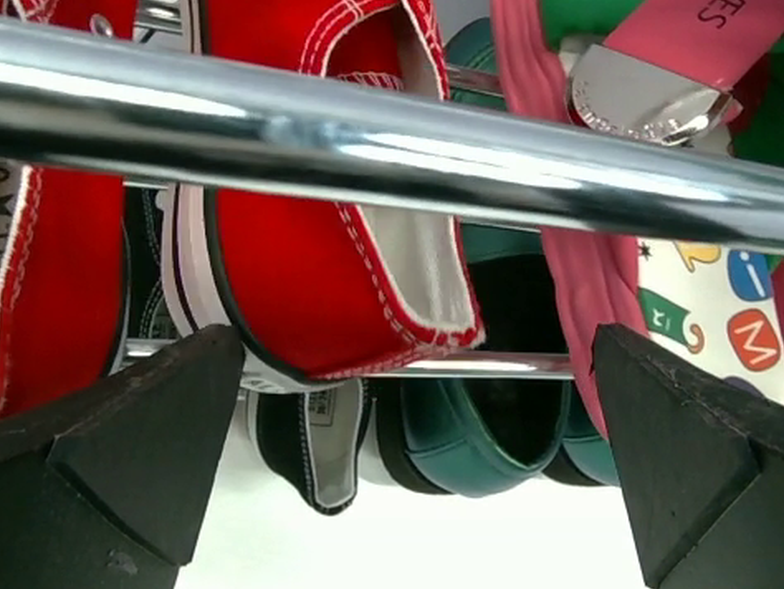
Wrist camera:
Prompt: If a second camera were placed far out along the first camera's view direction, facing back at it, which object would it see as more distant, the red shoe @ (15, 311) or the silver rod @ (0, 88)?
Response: the silver rod

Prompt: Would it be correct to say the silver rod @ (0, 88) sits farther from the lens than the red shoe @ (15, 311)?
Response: no

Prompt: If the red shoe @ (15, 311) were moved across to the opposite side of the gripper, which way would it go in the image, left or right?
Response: right

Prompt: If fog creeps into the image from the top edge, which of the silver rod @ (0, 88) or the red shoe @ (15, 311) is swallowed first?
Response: the silver rod

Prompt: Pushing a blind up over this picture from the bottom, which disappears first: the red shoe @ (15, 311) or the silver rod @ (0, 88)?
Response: the red shoe

